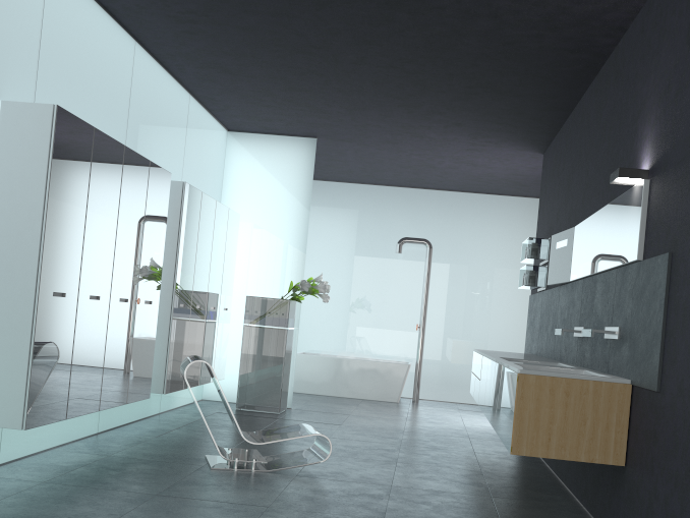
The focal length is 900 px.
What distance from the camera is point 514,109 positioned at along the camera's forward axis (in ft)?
33.0

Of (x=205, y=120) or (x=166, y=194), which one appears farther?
(x=205, y=120)

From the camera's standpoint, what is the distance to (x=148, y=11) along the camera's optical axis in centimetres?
793

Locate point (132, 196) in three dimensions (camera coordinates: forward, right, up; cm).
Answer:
(786, -183, 53)

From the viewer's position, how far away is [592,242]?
7.58 meters

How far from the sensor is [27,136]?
6212 millimetres

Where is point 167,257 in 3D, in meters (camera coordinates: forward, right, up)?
(9.40, -1.84, 0.01)

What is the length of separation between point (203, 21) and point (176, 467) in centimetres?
385

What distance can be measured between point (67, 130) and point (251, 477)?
9.62ft

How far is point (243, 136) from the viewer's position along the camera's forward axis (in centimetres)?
1273

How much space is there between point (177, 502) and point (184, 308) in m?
4.09

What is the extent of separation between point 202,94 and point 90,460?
5.08 meters

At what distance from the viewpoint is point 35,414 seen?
6.20 metres

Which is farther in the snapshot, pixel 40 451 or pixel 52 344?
pixel 40 451

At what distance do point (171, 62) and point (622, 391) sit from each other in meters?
5.93

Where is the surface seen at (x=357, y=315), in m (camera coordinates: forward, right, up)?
(16.25, 0.23, -1.03)

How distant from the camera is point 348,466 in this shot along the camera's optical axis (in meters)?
7.95

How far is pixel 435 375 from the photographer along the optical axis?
52.6ft

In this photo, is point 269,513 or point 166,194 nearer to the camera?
point 269,513

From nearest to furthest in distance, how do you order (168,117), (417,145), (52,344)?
(52,344) → (168,117) → (417,145)

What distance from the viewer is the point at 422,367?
16056 mm

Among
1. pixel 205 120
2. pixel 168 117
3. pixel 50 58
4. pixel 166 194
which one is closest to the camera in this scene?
pixel 50 58

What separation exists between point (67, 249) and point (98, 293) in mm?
743
